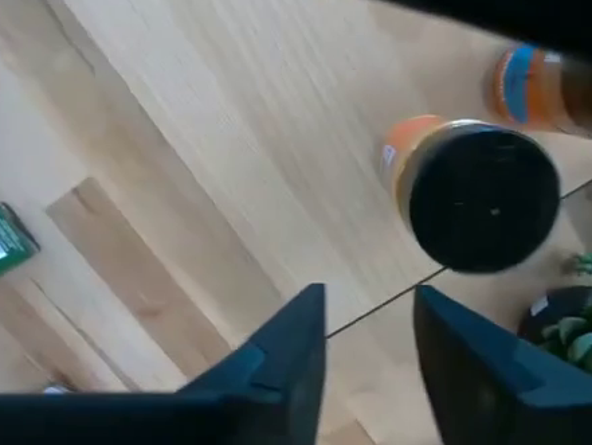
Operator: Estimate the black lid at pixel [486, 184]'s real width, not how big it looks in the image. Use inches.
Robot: around 1.7 inches
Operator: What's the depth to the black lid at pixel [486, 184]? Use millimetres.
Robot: around 123 millimetres
